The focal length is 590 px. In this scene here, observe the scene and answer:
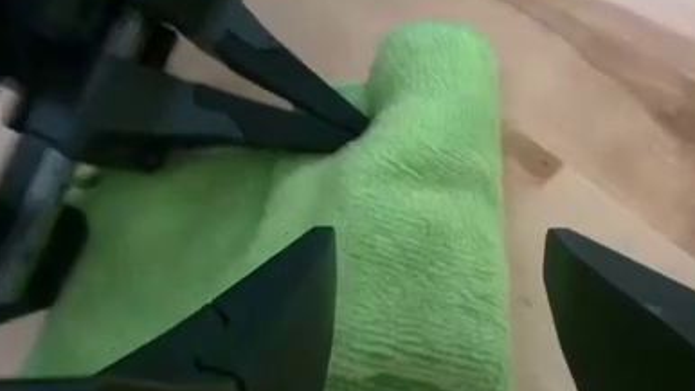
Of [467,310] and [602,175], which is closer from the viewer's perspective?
[467,310]

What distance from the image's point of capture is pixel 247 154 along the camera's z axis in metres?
0.191

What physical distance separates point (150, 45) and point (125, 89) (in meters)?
0.037

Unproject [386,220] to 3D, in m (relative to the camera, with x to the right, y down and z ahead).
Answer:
(0.009, 0.006, 0.137)

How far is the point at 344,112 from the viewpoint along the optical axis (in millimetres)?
167

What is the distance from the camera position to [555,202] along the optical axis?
0.525 feet

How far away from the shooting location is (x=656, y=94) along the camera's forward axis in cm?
16.1

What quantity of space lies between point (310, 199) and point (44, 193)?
0.077 metres

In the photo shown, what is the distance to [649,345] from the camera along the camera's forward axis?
7.2 centimetres

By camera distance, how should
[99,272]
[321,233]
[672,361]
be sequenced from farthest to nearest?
1. [99,272]
2. [321,233]
3. [672,361]

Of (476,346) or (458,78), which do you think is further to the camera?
(458,78)

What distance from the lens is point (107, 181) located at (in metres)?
0.210

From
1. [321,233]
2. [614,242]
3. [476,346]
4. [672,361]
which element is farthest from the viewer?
[614,242]

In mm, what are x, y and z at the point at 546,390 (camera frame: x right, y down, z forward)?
(49, 47, 142)

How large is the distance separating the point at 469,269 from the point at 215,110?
0.265 feet

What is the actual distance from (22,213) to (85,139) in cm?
3.7

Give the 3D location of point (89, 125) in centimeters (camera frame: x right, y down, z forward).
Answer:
(-6.4, -1.8, 15.1)

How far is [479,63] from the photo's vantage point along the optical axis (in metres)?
0.161

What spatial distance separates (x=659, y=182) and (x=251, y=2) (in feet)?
0.558

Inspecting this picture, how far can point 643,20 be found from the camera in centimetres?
17.2

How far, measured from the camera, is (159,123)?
161 millimetres

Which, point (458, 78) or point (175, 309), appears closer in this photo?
point (458, 78)

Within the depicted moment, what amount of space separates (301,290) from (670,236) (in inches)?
4.38
